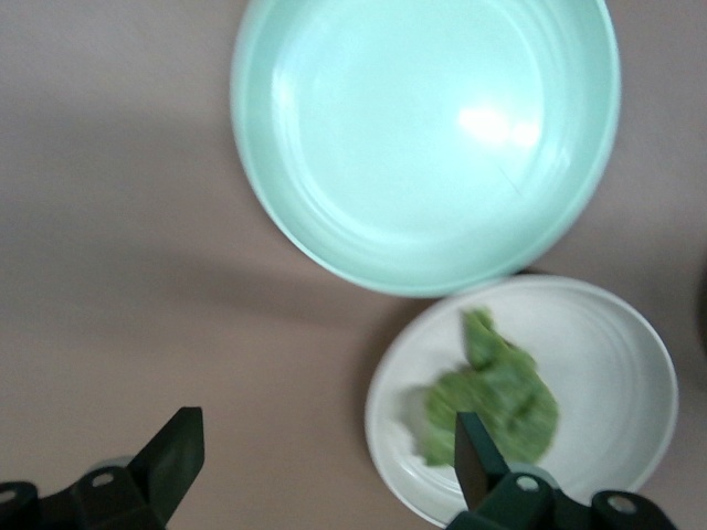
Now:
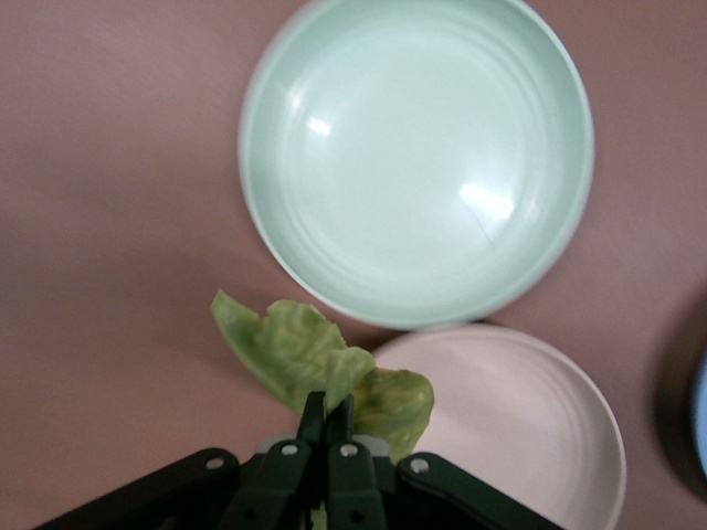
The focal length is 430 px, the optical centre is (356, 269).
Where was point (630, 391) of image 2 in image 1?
[675, 313]
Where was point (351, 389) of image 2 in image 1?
moved
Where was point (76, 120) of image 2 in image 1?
[51, 138]
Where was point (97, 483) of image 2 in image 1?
hidden
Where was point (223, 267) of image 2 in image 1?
[242, 264]
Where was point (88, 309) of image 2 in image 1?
[116, 329]
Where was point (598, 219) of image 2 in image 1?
[628, 142]
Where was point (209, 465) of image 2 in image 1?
on the gripper
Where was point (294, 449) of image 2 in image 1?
on the gripper
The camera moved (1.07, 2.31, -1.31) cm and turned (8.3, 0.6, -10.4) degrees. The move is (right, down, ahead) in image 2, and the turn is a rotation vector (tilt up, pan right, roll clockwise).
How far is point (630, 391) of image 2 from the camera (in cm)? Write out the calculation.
Same point in image 1: (675, 313)
Lens distortion: small
Without the rotation = (675, 313) rotated by (-8.3, -0.6, 10.4) degrees = (660, 435)
Shift in y = 435 - 391 = 44 px
Pixels from centre = 435 - 269 = 166 px
Depth = (focal length * move down - pixels from centre * move ahead) / shift = (430 * 2.31 - 166 * (-1.31)) / 44 = (993.3 - (-217.46)) / 44 = 1210.76 / 44 = 27.5 cm
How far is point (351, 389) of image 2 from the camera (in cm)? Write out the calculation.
Same point in image 1: it moved, so can't triangulate
Estimated depth ≈ 16.9 cm
